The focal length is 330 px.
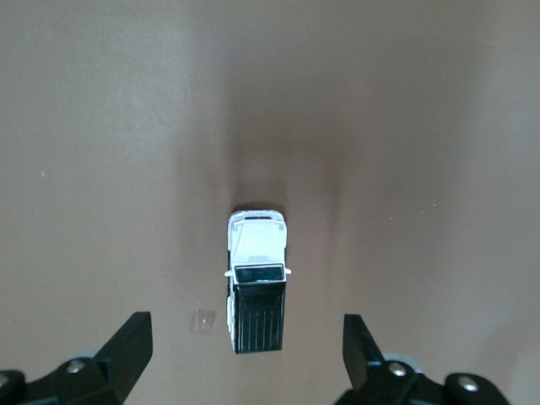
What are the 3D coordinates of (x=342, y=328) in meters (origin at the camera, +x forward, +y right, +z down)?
(0.357, 0.077, 0.137)

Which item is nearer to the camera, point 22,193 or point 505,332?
point 22,193

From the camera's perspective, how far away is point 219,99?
0.262 m

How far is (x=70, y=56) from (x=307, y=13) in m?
0.180

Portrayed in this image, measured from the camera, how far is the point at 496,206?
0.338m

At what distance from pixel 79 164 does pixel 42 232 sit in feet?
0.227

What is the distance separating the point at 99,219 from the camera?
278 millimetres

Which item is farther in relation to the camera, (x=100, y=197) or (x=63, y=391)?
(x=100, y=197)

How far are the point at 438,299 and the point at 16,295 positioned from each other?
1.387 feet

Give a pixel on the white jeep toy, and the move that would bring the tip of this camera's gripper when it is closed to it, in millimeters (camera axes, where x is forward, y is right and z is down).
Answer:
(257, 281), offset (102, -1, 3)

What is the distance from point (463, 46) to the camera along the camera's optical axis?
27.9 cm

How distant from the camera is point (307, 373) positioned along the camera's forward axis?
0.371 metres

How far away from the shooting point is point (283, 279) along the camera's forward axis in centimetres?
27.0

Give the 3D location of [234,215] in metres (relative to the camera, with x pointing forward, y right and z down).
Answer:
(0.281, -0.032, 0.010)

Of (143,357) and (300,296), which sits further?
(300,296)

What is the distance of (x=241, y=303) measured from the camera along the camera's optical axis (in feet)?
0.874

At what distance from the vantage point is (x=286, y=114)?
0.274m

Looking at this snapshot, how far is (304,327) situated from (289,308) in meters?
0.031

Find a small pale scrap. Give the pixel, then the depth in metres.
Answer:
(204,321), 0.328 metres
